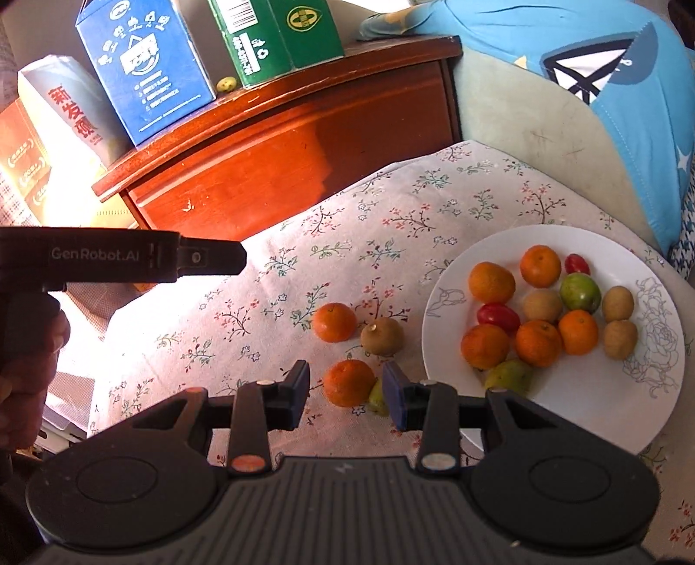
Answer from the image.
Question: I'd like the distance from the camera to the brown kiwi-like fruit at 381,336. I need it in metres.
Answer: About 0.218 metres from the camera.

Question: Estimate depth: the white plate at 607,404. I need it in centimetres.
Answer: I'd say 14.0 centimetres.

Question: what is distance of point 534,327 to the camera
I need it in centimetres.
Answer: Roughly 17.1 centimetres from the viewpoint.

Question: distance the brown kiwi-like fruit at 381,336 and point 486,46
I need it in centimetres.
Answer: Around 34.7 centimetres.

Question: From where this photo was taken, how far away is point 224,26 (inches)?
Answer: The depth is 9.1 inches.

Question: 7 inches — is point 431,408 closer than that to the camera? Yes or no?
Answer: Yes.

